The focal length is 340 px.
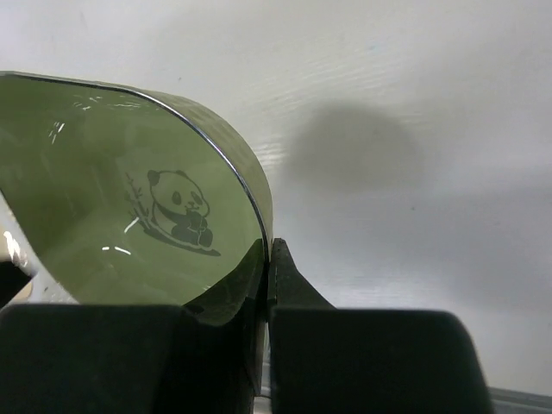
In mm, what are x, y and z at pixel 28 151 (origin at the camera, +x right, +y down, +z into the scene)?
(-125, -26, 164)

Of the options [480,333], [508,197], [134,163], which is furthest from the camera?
[480,333]

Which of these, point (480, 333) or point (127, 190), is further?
point (480, 333)

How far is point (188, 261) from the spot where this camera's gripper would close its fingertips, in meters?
0.065

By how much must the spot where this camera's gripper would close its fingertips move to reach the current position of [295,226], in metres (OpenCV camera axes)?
(0.016, 0.000, 0.145)

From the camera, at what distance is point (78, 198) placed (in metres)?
0.186

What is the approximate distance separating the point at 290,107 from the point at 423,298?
0.599ft

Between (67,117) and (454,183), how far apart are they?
0.767 feet

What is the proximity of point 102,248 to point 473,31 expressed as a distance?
264 millimetres

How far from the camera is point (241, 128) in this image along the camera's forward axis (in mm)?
302

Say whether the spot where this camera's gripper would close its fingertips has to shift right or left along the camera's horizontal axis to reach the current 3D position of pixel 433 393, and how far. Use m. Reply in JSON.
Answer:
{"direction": "right", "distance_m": 0.019}

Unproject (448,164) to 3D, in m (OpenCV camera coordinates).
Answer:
(0.112, -0.028, 0.230)

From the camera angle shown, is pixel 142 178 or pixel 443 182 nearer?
pixel 142 178

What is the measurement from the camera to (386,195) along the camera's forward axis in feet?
0.831

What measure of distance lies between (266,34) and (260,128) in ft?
0.246

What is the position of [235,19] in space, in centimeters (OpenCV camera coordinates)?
(-4.1, -15.8, 28.6)

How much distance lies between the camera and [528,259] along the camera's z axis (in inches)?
8.58

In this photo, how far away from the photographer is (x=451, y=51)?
21.8 cm

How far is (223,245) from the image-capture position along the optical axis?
180 mm

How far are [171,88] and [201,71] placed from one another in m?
0.041

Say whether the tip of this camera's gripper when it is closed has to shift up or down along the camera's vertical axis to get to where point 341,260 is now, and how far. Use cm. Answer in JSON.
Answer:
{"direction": "down", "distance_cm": 2.7}

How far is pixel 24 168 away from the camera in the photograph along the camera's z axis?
16.6 cm

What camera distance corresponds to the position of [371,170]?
25.5 centimetres

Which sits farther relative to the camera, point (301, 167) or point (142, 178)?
point (301, 167)

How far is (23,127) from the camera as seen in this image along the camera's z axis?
0.517 ft

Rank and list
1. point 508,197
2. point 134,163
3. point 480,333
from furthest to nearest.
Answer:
point 480,333
point 508,197
point 134,163

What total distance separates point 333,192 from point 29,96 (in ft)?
0.658
